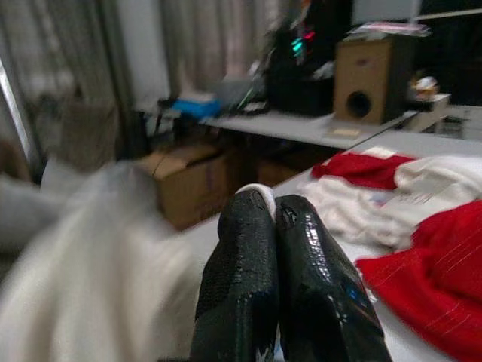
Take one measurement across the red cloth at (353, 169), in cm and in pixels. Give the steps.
Physical size ~ 19.7 cm
Endpoints: (313, 168), (395, 172)
Apparent size = sqrt((395 - 313)**2 + (172 - 168)**2) = 82 px
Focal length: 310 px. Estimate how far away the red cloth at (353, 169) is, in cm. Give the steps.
Depth = focal length * physical size / apparent size = 310 * 19.7 / 82 = 74.5 cm
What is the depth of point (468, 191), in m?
0.527
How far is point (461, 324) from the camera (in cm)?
34.0
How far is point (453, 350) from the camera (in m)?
0.344
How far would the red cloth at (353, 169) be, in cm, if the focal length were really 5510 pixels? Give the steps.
Depth = focal length * physical size / apparent size = 5510 * 19.7 / 82 = 1323.7 cm
